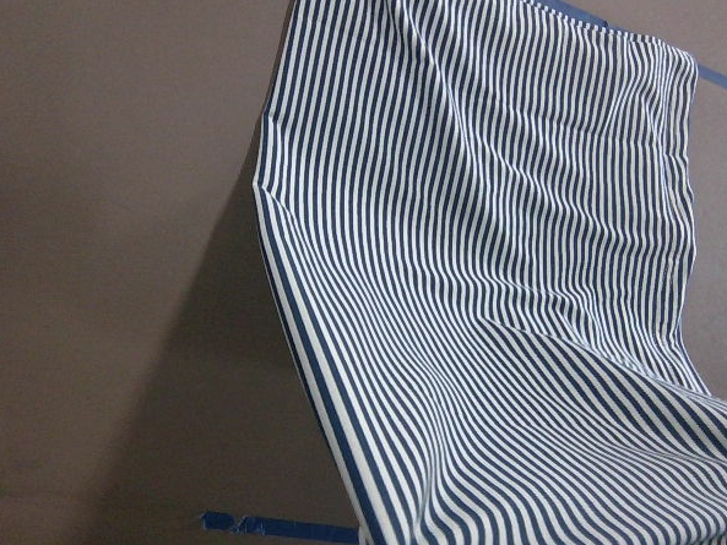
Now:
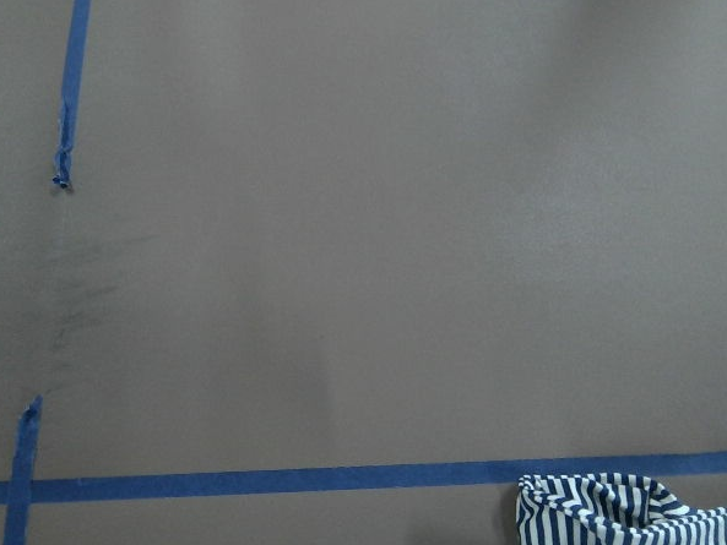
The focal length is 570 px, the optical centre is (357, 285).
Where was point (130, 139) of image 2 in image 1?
out of view
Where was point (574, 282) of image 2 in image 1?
out of view
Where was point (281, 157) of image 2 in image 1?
out of view
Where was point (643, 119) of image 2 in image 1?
out of view
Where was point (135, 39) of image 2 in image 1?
out of view
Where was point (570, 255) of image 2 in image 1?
out of view
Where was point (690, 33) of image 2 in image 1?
out of view
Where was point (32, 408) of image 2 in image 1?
out of view
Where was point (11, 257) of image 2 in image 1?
out of view
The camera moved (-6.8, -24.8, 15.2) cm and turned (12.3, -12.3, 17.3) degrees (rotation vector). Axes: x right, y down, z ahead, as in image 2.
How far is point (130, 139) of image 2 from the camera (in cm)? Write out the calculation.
In image 1: out of view, so can't triangulate
Estimated depth ≈ 31.0 cm
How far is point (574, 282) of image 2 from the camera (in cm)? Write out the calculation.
In image 1: out of view, so can't triangulate
Estimated depth ≈ 29.4 cm
